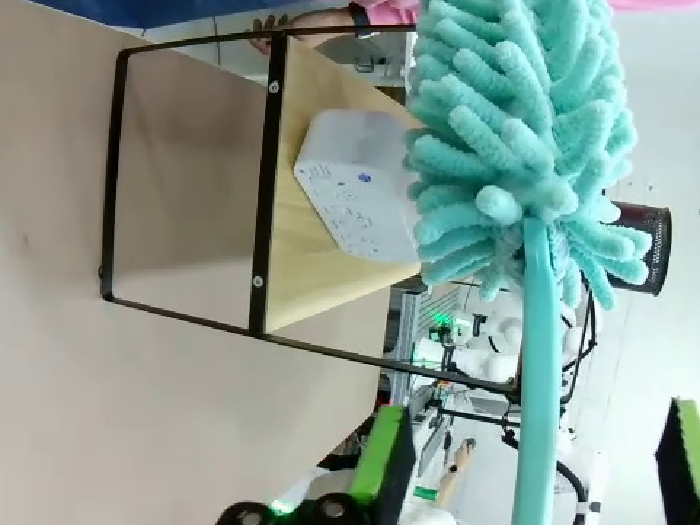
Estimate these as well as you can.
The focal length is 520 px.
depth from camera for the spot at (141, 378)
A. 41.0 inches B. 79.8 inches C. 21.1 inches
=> C. 21.1 inches
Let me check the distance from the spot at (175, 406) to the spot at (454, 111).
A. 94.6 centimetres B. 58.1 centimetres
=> B. 58.1 centimetres
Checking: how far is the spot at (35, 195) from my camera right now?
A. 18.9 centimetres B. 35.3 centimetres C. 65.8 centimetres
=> B. 35.3 centimetres
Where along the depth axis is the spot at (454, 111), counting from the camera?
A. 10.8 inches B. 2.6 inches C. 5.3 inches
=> C. 5.3 inches
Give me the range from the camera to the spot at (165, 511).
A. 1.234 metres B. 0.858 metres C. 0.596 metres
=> C. 0.596 metres
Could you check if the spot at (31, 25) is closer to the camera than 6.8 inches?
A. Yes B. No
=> B. No
